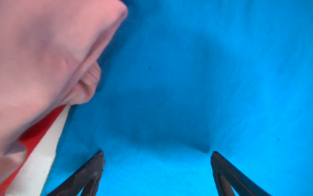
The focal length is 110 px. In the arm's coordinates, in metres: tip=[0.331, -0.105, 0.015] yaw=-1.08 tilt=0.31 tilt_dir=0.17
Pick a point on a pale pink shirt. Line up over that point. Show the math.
Pale pink shirt: pixel (42, 59)
Going straight down, the gripper lands at: (155, 155)
Error right in the picture ≈ -0.048 m
Error up in the picture ≈ 0.072 m
Picture right, in the arm's axes = (cos(yaw), sin(yaw)) = (cos(-1.08), sin(-1.08)) = (0.471, -0.882)
Picture up, in the arm's axes = (-sin(yaw), cos(yaw)) = (0.882, 0.471)
Move = error right * picture right + error up * picture up = -0.048 * (0.471, -0.882) + 0.072 * (0.882, 0.471) = (0.041, 0.076) m
Target = tip + move = (0.331, -0.105) + (0.041, 0.076) = (0.372, -0.029) m
Length of the move = sqrt(0.041^2 + 0.076^2) = 0.086 m
Already lined up (within 0.02 m)? 0.086 >= 0.02, so no
